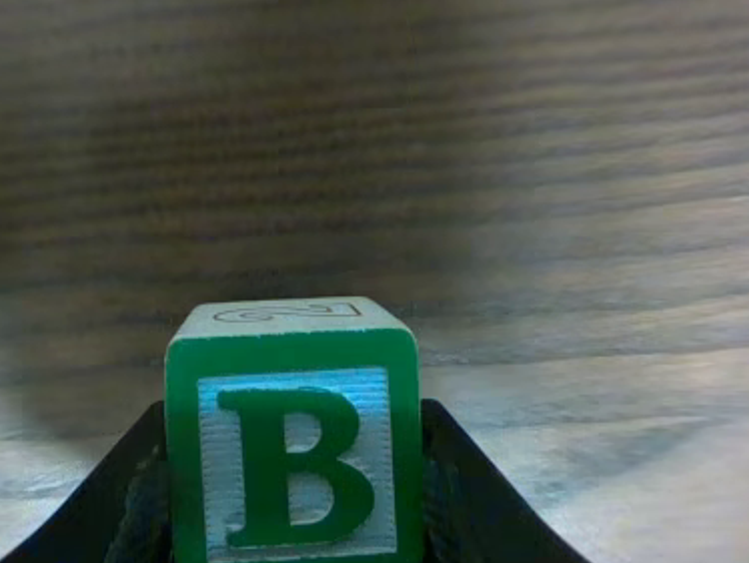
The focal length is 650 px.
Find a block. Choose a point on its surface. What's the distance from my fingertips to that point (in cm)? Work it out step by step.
Where the fingertips would meet: pixel (276, 443), depth ≈ 9.5 cm
Block: pixel (293, 371), depth ≈ 7.6 cm
Forward = object depth - fingertip depth = 7.6 - 9.5 = -1.9 cm
Right of the fingertips ≈ 0.2 cm
Down from the fingertips ≈ -1.5 cm
Total distance = √(forward² + right² + down²) = √((-1.9)² + 0.2² + (-1.5)²) = 2.4 cm
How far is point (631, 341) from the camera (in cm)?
11.7
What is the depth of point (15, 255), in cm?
11.2
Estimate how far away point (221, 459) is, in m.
0.076
